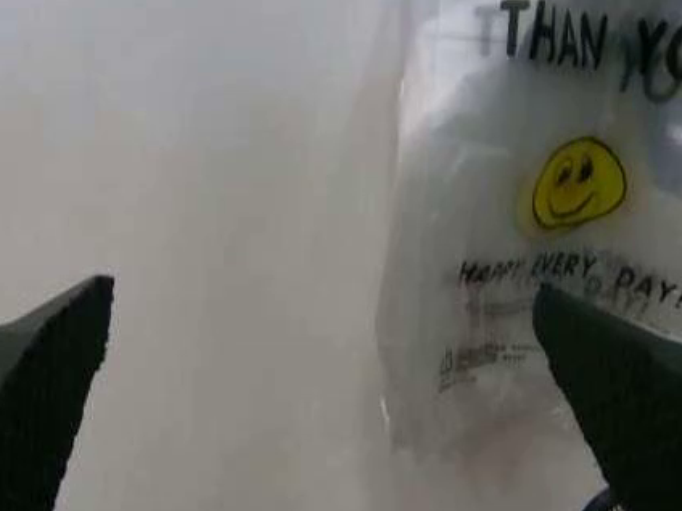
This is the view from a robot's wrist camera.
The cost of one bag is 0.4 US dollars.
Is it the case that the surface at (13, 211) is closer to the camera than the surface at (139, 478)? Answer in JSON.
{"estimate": true}
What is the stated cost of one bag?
0.4 US dollars
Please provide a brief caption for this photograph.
Printed plastic bag between gripper fingers
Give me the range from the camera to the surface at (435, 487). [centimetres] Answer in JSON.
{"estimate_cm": 55.8}
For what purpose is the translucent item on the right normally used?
It is normally used for carrying purchased goods.
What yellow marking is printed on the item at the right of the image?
It is a yellow smiley face outlined in black.
